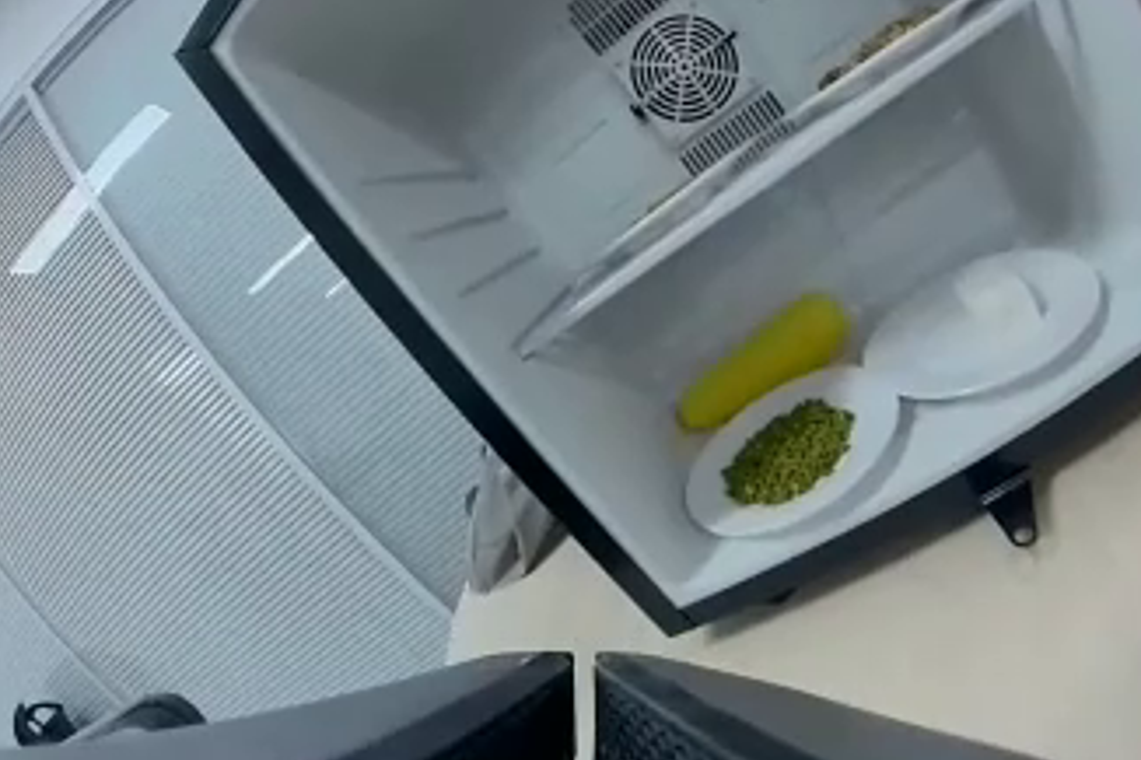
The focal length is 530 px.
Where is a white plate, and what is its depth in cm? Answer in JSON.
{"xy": [838, 387], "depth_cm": 33.7}
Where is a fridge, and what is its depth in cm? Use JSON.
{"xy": [582, 29], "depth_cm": 35.8}
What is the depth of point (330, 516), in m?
1.302
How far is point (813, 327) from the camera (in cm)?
38.8
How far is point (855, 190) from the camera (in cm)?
37.1
